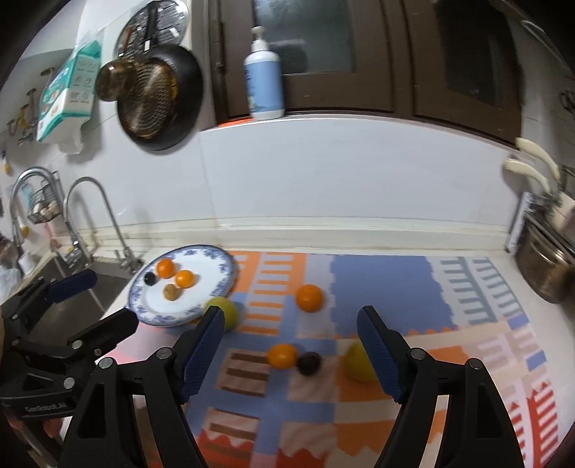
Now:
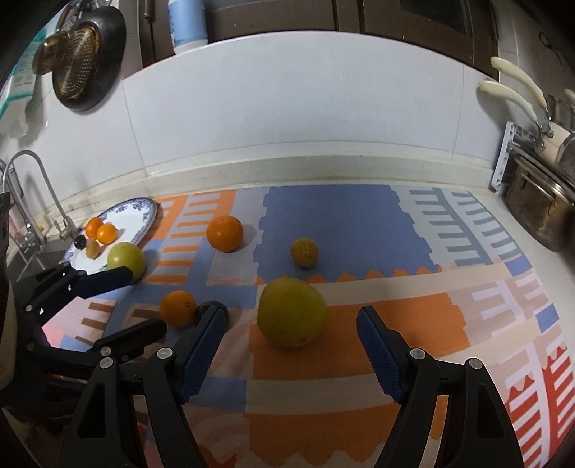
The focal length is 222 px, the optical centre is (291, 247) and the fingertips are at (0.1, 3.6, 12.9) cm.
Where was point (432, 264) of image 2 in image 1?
[452, 324]
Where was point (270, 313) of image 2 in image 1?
[350, 359]
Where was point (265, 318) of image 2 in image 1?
[345, 362]
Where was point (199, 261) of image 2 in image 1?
[286, 317]
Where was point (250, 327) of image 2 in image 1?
[334, 368]
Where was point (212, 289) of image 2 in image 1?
[302, 341]
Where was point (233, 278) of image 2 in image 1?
[317, 333]
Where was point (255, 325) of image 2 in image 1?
[339, 367]
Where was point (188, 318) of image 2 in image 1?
[293, 364]
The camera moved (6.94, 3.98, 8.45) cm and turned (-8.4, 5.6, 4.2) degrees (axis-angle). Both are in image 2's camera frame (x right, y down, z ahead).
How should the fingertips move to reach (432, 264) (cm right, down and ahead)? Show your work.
In image 1: (452, 324)
Lens distortion: too large to triangulate
Depth ≈ 20.1 cm
Right of the camera ≈ 15.0 cm
Down from the camera ≈ 1.8 cm
From the fingertips = (right, down, depth) − fingertips = (15.0, 1.8, 20.1) − (0.1, 3.6, 12.9) = (14.9, -1.8, 7.2) cm
Between the fingers? no
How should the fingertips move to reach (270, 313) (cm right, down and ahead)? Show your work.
In image 1: (350, 359)
Lens distortion: too large to triangulate
Depth ≈ 13.4 cm
Right of the camera = (x − centre x) × depth ÷ focal length = (270 − 291) × 13.4 ÷ 222 = -1.3 cm
Down from the camera = (y − centre y) × depth ÷ focal length = (313 − 247) × 13.4 ÷ 222 = 4.0 cm
From the fingertips = (right, down, depth) − fingertips = (-1.3, 4.0, 13.4) − (0.1, 3.6, 12.9) = (-1.4, 0.4, 0.5) cm
Between the fingers? yes
